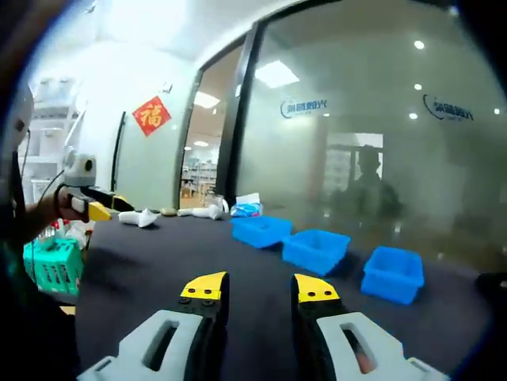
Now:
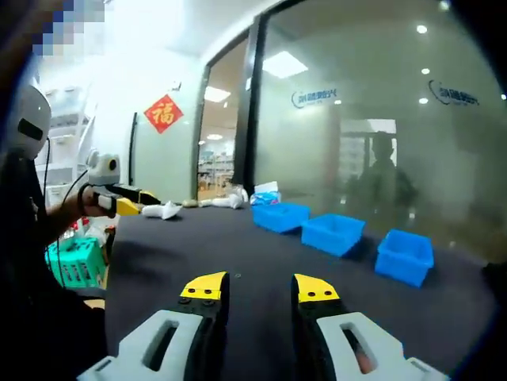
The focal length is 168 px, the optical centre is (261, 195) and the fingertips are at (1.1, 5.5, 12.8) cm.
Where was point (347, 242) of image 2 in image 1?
[331, 259]
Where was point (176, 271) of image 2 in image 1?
[150, 282]
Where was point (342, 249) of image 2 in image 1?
[326, 267]
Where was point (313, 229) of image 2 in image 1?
[295, 245]
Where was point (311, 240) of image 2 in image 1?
[293, 257]
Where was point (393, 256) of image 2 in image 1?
[381, 276]
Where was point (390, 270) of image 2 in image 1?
[377, 290]
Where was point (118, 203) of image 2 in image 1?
[90, 207]
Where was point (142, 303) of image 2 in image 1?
[113, 313]
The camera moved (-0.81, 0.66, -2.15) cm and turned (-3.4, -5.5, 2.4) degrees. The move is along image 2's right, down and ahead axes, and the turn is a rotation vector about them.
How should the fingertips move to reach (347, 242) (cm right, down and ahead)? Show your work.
Match in image 1: (331, 259)
Lens distortion: too large to triangulate
Estimated depth ≈ 30.4 cm
Right of the camera ≈ 17.7 cm
Down from the camera ≈ 9.6 cm
From the fingertips = (right, down, depth) − fingertips = (17.7, 9.6, 30.4) − (1.1, 5.5, 12.8) = (16.6, 4.1, 17.6) cm
If I closed now, would that point be between the fingertips? no
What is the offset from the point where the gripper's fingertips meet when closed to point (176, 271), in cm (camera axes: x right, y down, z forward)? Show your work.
Match in image 1: (150, 282)
Lens distortion: too large to triangulate
Estimated depth ≈ 22.9 cm
Right of the camera ≈ -13.9 cm
Down from the camera ≈ 12.3 cm
From the fingertips = (right, down, depth) − fingertips = (-13.9, 12.3, 22.9) − (1.1, 5.5, 12.8) = (-15.0, 6.8, 10.1) cm
If I closed now, would that point be between the fingertips? no
